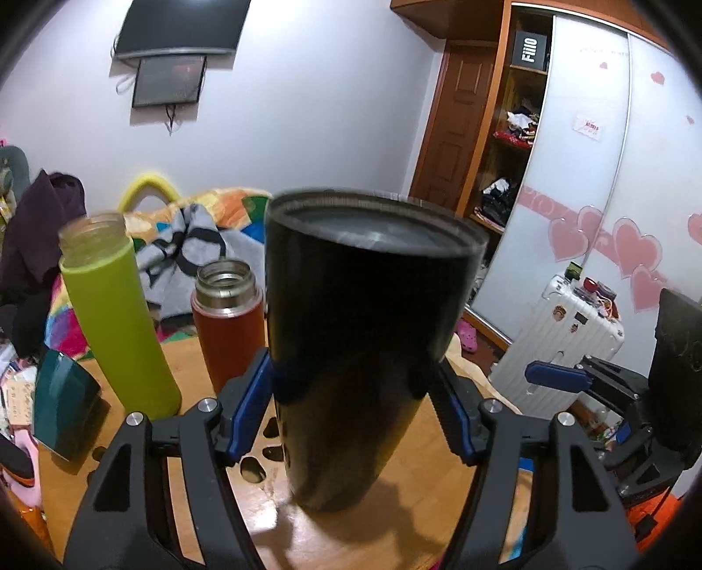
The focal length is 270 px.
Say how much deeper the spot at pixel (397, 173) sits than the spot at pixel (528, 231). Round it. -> 47 inches.
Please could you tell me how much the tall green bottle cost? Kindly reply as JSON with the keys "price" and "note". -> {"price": null, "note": "The photo doesn't show what the green bottle cost, so I can't tell."}
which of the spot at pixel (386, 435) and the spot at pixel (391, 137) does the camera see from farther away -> The spot at pixel (391, 137).
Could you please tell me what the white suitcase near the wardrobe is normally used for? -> Carrying belongings when travelling
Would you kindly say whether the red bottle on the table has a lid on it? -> No, the red bottle is open with no lid on it.
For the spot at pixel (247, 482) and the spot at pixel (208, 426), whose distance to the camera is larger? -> The spot at pixel (247, 482).
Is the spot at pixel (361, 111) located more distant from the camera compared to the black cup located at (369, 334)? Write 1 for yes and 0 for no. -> 1
